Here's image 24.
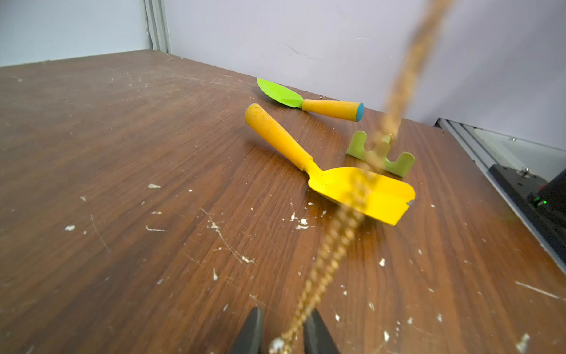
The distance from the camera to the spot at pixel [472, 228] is 20.8 cm.
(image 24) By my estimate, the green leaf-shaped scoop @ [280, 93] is 39.5 cm from the camera.
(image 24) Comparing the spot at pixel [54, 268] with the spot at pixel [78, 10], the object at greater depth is the spot at pixel [78, 10].
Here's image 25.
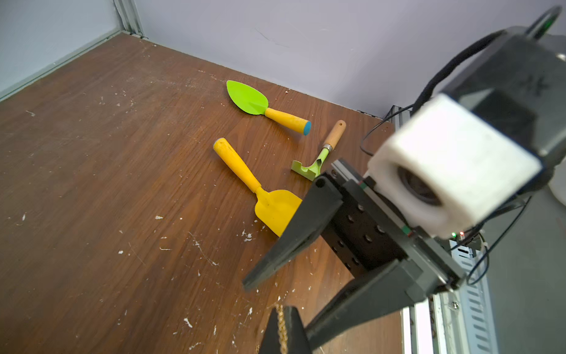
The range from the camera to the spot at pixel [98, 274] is 24.0 cm.
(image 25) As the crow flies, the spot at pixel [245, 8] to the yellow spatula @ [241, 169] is 38.0 cm.
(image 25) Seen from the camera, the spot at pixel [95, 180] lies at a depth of 30.5 cm.
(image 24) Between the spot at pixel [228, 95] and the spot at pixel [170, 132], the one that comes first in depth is the spot at pixel [170, 132].
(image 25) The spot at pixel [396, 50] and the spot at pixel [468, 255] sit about 40.0 cm from each other.
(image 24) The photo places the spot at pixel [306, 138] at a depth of 30.1 cm.
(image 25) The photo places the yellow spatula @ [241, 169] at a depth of 33.3 cm.
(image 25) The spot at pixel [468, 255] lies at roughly 32.6 cm from the camera.
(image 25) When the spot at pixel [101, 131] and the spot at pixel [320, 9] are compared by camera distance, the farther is the spot at pixel [320, 9].
